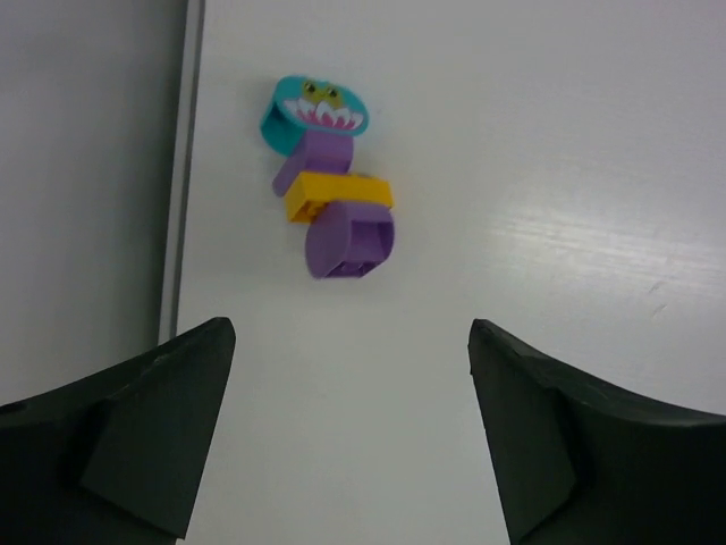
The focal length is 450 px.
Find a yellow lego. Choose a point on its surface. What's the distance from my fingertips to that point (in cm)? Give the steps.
Where the fingertips would meet: at (348, 327), depth: about 14.9 cm
Yellow lego: at (313, 190), depth: about 26.2 cm
Forward = object depth - fingertip depth = 26.2 - 14.9 = 11.3 cm
Right of the fingertips: about -2.5 cm
Down from the fingertips: about -6.8 cm
Straight-line distance = sqrt(forward^2 + right^2 + down^2) = sqrt(11.3^2 + (-2.5)^2 + (-6.8)^2) = 13.4 cm
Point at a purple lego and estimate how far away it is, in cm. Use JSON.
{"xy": [348, 241], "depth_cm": 24.8}
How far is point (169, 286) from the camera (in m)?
0.363
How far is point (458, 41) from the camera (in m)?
0.293
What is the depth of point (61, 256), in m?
0.324
